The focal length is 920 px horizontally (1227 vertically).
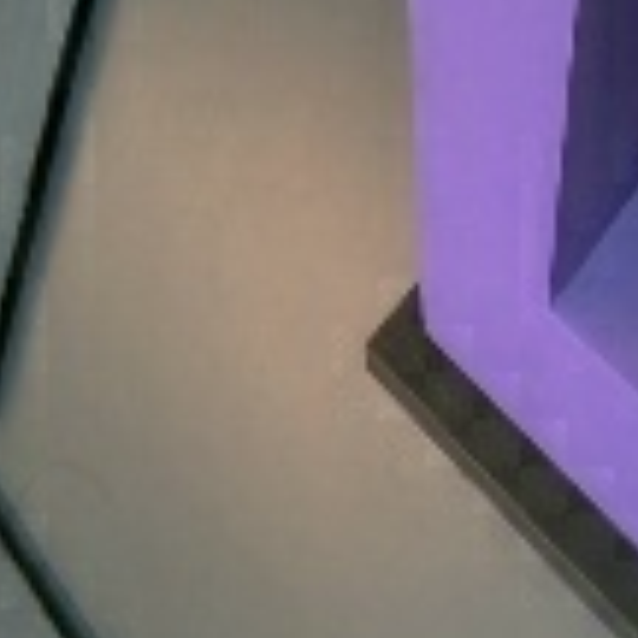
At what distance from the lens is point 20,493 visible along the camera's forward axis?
0.341 metres

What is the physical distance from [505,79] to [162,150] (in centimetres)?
17.2

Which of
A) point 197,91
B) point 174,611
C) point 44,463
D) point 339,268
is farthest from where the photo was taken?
point 44,463

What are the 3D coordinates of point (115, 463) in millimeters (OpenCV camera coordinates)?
(-63, 33, 309)

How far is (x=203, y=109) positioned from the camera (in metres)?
0.271

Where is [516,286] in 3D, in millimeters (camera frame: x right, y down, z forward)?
(34, -4, 155)

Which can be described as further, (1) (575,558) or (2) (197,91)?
(2) (197,91)

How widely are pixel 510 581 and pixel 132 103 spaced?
0.157 metres

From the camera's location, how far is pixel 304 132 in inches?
9.79

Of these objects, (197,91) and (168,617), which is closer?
(197,91)

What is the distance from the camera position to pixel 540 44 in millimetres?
118

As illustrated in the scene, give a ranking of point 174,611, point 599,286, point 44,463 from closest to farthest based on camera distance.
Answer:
point 599,286 < point 174,611 < point 44,463

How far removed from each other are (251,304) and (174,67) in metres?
0.059

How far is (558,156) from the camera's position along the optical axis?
128mm

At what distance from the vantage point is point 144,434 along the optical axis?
299mm

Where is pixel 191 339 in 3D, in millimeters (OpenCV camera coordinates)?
(-36, 4, 282)

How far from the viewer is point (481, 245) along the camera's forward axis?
0.157 metres

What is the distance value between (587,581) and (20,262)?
228 millimetres

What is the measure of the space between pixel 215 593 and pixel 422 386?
119 mm

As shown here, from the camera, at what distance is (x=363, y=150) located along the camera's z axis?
0.237m

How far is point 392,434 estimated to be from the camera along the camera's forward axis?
23.9 centimetres

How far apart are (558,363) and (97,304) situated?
18.8 centimetres
